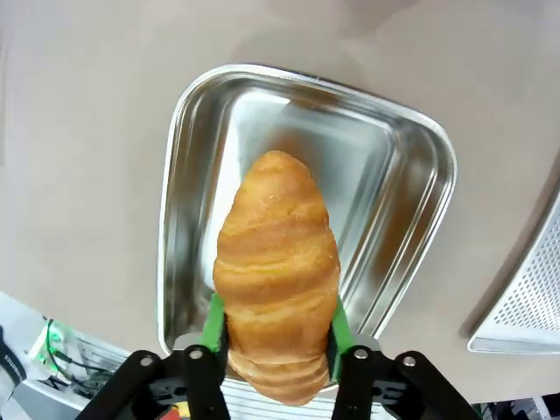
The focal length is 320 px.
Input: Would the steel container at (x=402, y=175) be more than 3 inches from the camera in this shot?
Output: yes
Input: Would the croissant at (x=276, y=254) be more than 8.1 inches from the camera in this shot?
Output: no
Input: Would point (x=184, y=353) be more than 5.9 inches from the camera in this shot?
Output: no
